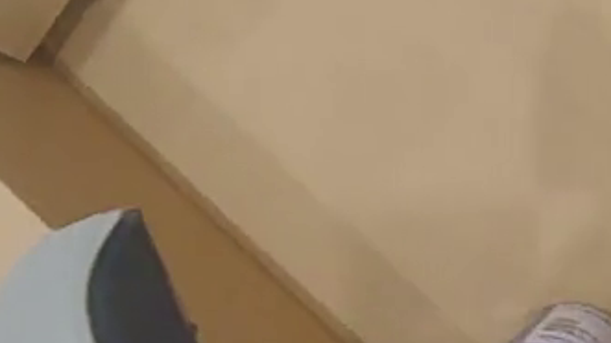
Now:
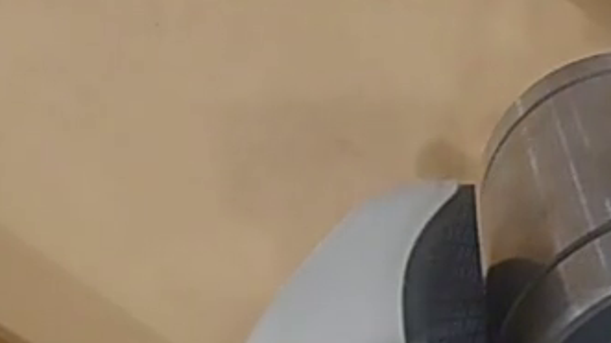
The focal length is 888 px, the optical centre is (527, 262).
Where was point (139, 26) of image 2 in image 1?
out of view
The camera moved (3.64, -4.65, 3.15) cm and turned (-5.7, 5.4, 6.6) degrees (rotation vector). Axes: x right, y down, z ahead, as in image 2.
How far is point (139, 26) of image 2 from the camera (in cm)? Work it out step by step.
Match in image 1: out of view, so can't triangulate
Depth by eye ≈ 26.1 cm
